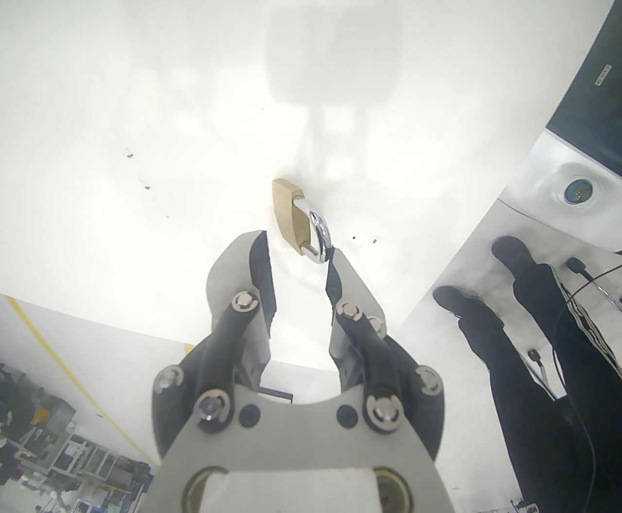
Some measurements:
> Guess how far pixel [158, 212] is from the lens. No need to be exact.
18 cm
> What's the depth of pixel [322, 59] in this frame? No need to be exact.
12 cm
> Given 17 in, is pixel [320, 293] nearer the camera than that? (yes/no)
yes
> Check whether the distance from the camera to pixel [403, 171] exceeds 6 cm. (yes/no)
yes
